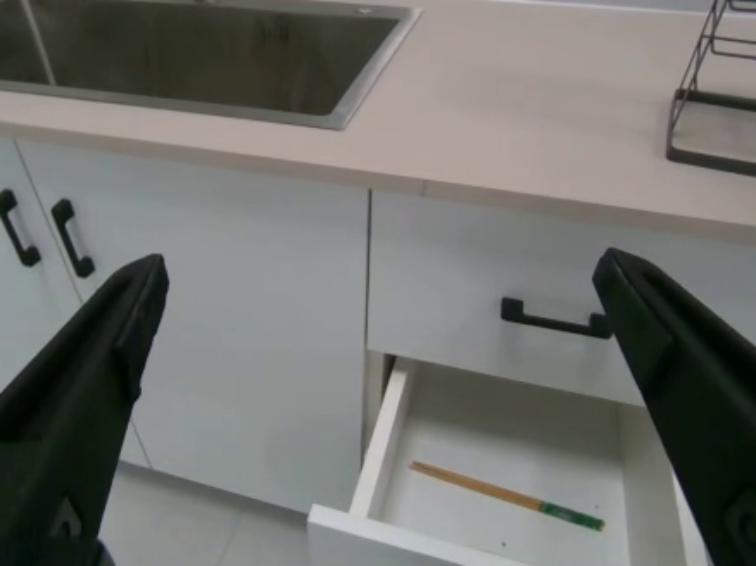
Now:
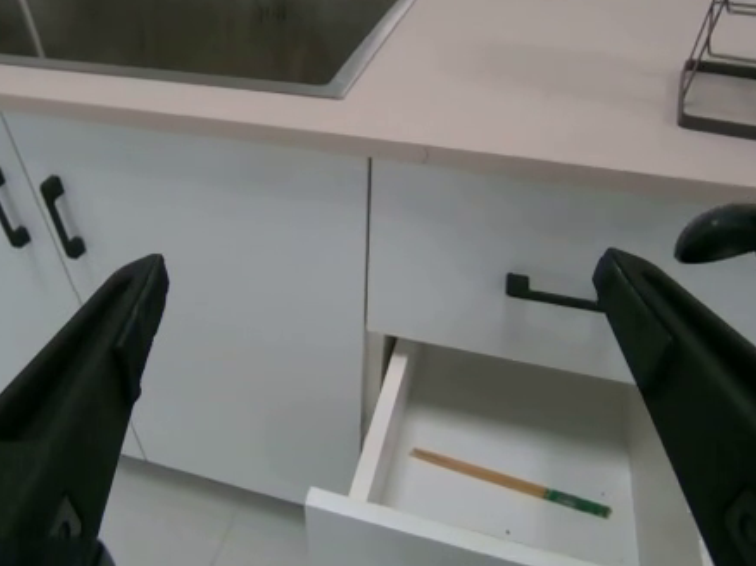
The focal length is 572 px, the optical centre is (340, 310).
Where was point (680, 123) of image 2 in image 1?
[669, 156]
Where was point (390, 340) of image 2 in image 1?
[390, 358]
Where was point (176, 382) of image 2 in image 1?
[181, 395]
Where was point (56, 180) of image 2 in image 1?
[66, 203]
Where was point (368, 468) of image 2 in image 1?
[369, 483]
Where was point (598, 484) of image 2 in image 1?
[591, 497]
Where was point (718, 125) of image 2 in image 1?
[705, 158]
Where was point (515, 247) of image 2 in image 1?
[510, 273]
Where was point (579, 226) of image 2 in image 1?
[571, 255]
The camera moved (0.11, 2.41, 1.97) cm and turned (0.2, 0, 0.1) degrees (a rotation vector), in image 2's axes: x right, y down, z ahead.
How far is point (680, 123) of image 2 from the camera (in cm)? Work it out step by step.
In image 1: (669, 156)
Lens distortion: small
Corrected for the turn = (669, 156) rotated by (-0.2, 0, -0.1) degrees = (668, 158)
Disparity in y = 158 − 123 = 35 px
Pixels from centre = 158 − 310 = -152 px
Depth = (focal length × move down − pixels from centre × move ahead) / disparity = (572 × 2.41 − (-152) × 1.97) / 35 = (1378.52 − (-299.44)) / 35 = 1677.96 / 35 = 47.9 cm
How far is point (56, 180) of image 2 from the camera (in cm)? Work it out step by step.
In image 1: (66, 203)
Lens distortion: small
Corrected for the turn = (66, 203) rotated by (-0.2, 0, -0.1) degrees = (66, 206)
Disparity in y = 206 − 180 = 26 px
Pixels from centre = 206 − 310 = -104 px
Depth = (focal length × move down − pixels from centre × move ahead) / disparity = (572 × 2.41 − (-104) × 1.97) / 26 = (1378.52 − (-204.88)) / 26 = 1583.4 / 26 = 60.9 cm
